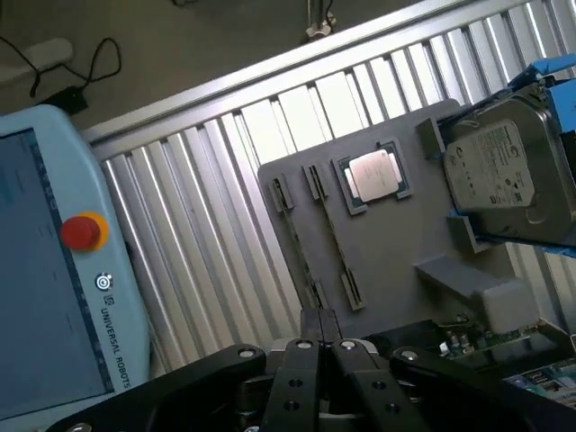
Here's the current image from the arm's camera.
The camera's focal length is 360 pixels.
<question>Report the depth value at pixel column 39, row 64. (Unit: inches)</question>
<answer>Around 47.1in.</answer>
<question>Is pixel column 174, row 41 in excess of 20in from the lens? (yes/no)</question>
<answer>Yes.</answer>
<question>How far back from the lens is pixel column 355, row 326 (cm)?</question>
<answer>Around 35.1cm.</answer>
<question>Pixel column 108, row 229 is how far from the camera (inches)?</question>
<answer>Around 12.8in.</answer>
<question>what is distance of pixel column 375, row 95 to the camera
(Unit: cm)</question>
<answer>Around 35.1cm.</answer>
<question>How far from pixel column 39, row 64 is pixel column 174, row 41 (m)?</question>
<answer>Around 0.471m.</answer>
